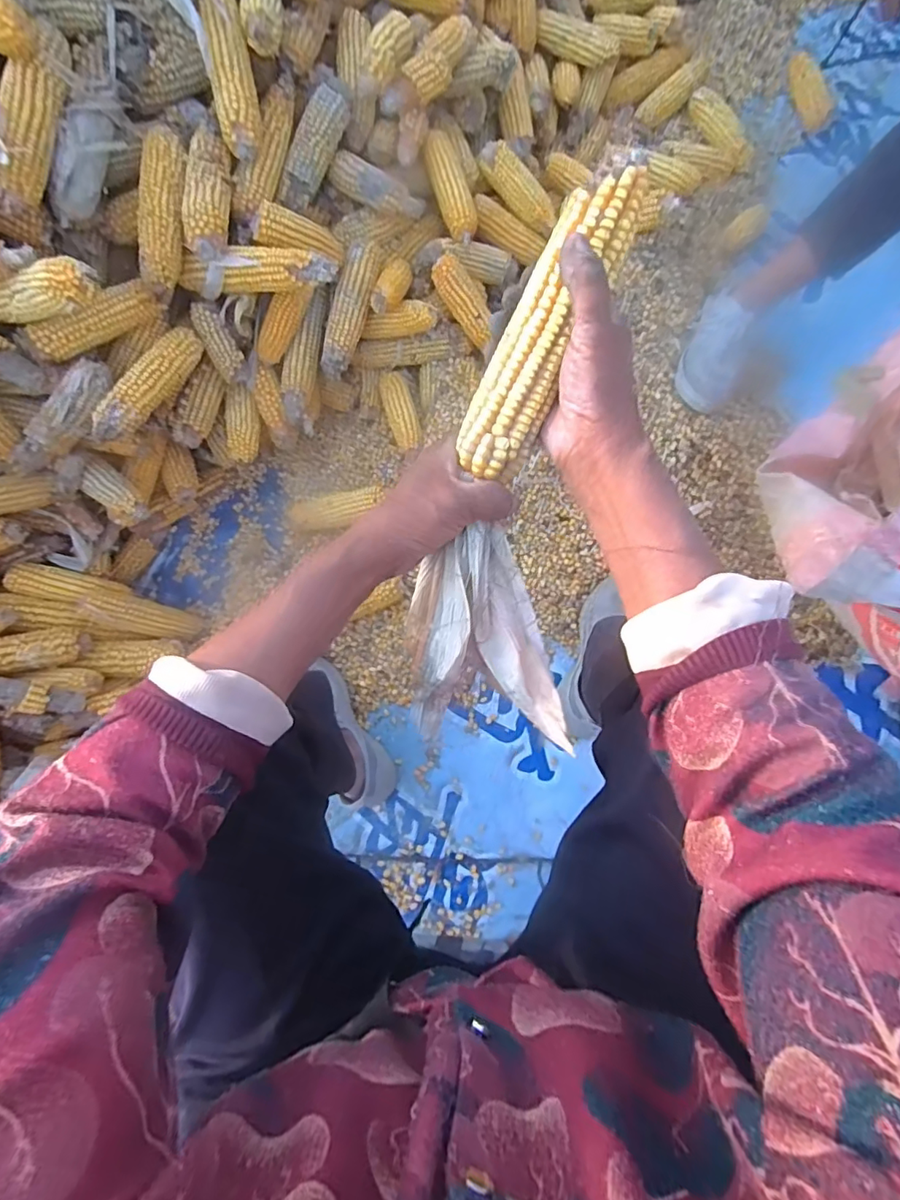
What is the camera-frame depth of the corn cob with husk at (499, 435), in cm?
32.1
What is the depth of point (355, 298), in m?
0.70
